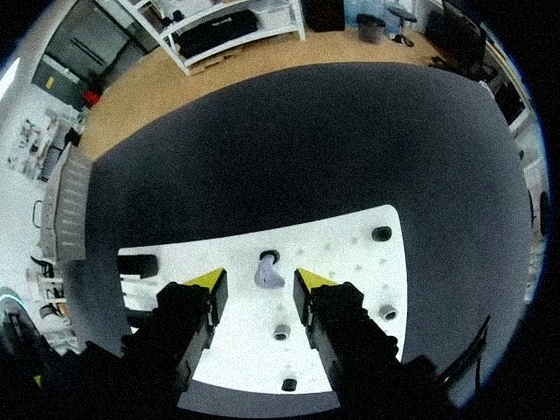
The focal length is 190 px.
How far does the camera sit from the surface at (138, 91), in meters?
1.643
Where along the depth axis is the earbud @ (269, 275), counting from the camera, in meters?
0.097
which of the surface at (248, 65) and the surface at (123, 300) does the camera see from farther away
surface at (248, 65)
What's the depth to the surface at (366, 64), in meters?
0.149
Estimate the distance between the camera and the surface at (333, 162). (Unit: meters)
0.139
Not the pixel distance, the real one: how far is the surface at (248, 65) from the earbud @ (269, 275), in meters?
1.634
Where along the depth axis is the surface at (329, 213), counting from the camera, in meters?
0.132
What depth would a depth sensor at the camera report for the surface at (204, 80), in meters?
1.300
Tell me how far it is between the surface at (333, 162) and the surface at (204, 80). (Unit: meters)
1.691
